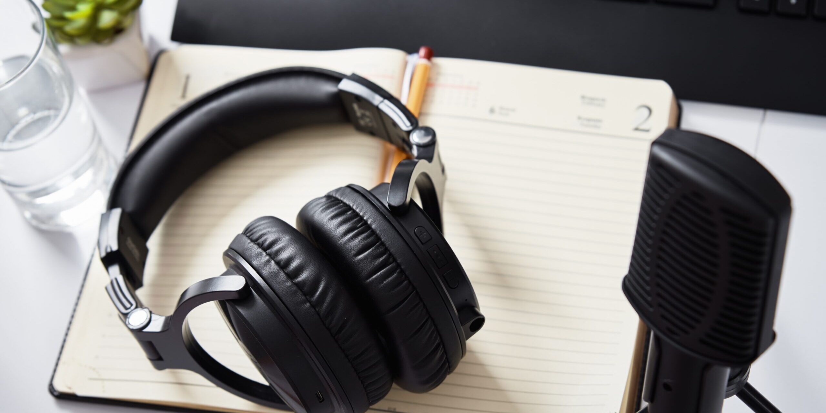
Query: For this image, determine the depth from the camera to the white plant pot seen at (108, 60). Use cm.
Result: The depth is 52.5 centimeters.
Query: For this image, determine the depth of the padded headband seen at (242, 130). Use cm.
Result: The depth is 49.0 centimeters.
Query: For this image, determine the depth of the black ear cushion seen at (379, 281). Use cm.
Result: The depth is 38.3 centimeters.
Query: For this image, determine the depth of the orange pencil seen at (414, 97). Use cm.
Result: The depth is 51.3 centimeters.
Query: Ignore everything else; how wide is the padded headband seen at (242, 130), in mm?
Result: Somewhere near 35 millimeters.
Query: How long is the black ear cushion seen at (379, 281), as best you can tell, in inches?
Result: Roughly 3.8 inches at its longest.
